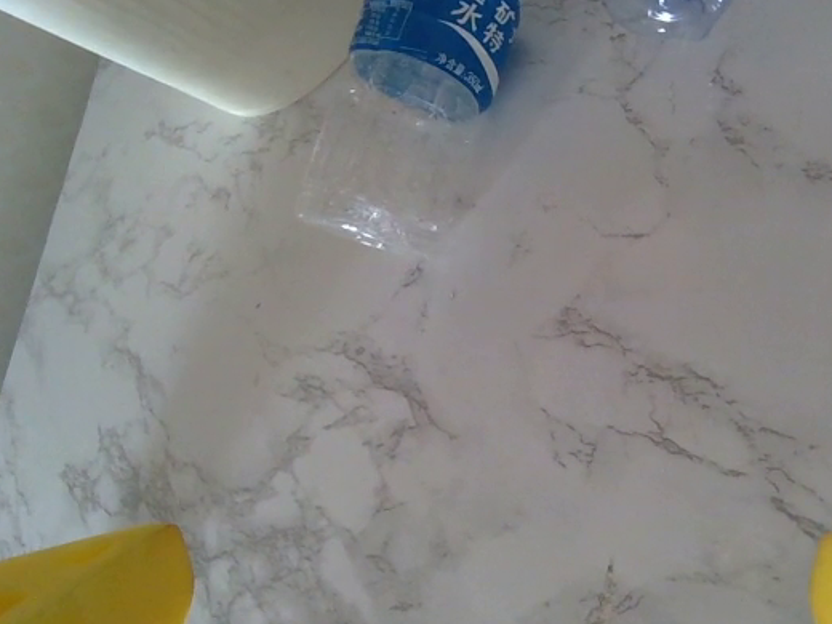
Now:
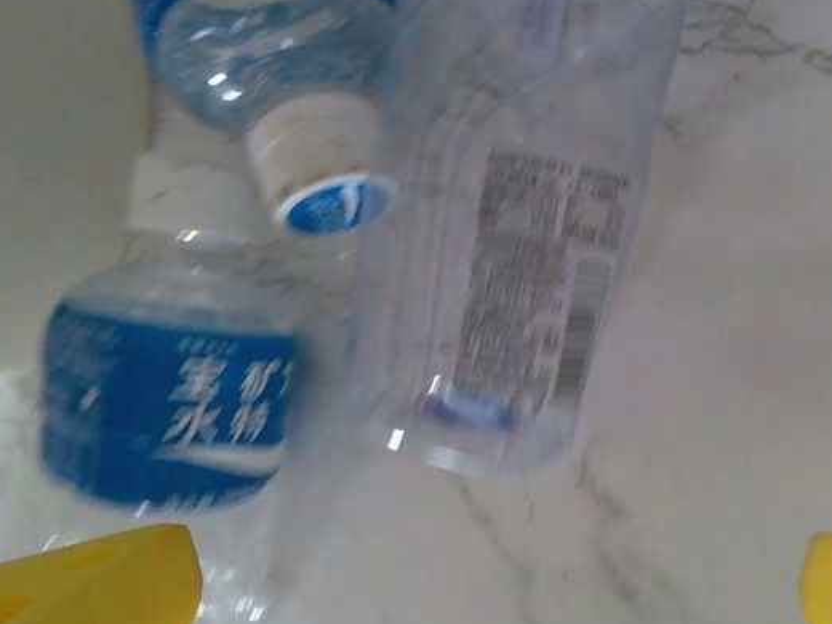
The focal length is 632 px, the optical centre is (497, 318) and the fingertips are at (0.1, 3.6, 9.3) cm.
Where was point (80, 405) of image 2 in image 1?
out of view
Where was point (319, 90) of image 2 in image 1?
out of view
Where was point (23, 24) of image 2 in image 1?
out of view
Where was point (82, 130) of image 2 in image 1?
out of view
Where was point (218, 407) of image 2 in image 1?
[481, 13]
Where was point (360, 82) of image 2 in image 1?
out of view
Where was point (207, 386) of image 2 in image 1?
out of view
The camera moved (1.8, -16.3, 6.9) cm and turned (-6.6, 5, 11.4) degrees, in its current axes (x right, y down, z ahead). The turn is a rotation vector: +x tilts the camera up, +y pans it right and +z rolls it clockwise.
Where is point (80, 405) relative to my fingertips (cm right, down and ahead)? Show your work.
In image 1: out of view, so can't triangulate
Depth ≈ 15.1 cm
Right of the camera = (x - centre x) * depth / focal length = (80 - 497) * 15.1 / 632 = -10.0 cm
Down from the camera = (y - centre y) * depth / focal length = (405 - 318) * 15.1 / 632 = 2.1 cm
From the fingertips = (right, down, depth) - fingertips = (-10.0, 2.1, 15.1) - (0.1, 3.6, 9.3) = (-10.1, -1.5, 5.8) cm
Between the fingers? no
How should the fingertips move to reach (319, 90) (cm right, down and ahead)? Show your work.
In image 1: out of view, so can't triangulate
Depth ≈ 13.9 cm
Right of the camera = (x - centre x) * depth / focal length = (319 - 497) * 13.9 / 632 = -3.9 cm
Down from the camera = (y - centre y) * depth / focal length = (90 - 318) * 13.9 / 632 = -5.0 cm
From the fingertips = (right, down, depth) - fingertips = (-3.9, -5.0, 13.9) - (0.1, 3.6, 9.3) = (-4.0, -8.6, 4.6) cm
Between the fingers? no
